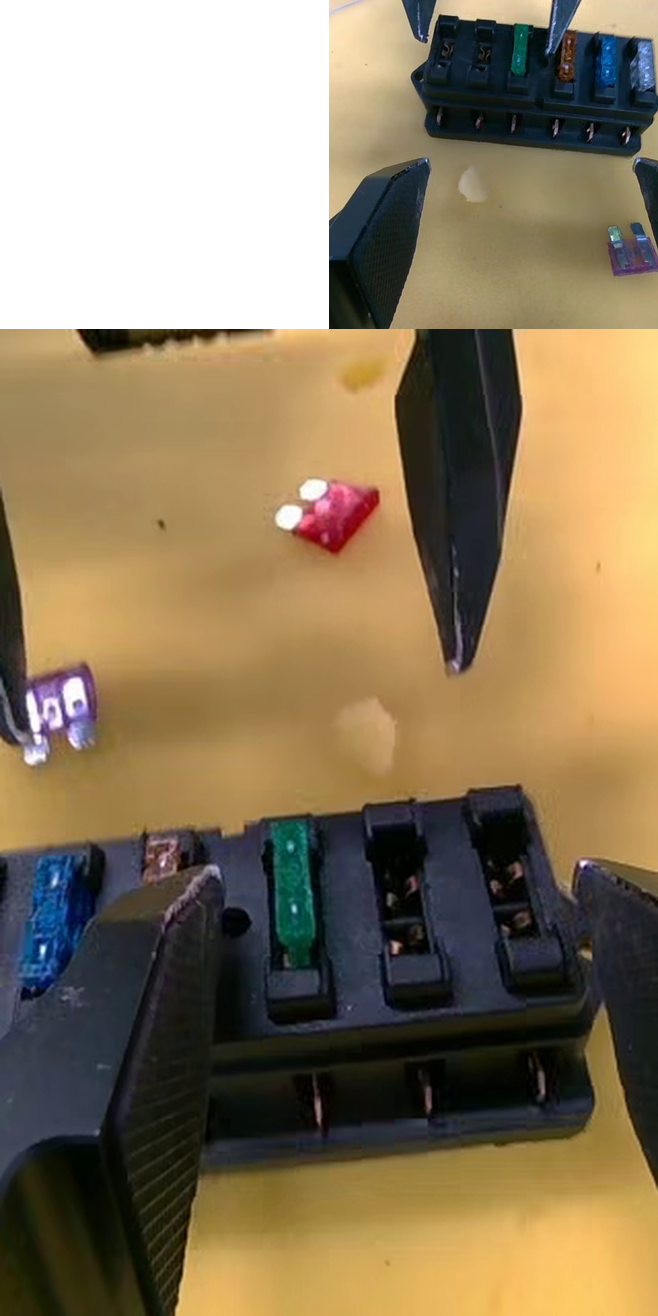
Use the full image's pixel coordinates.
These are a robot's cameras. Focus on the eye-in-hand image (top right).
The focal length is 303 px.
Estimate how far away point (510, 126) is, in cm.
13.1
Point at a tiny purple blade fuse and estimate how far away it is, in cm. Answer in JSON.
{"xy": [633, 252], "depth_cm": 11.1}
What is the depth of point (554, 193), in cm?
12.7
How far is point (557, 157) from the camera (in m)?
0.136
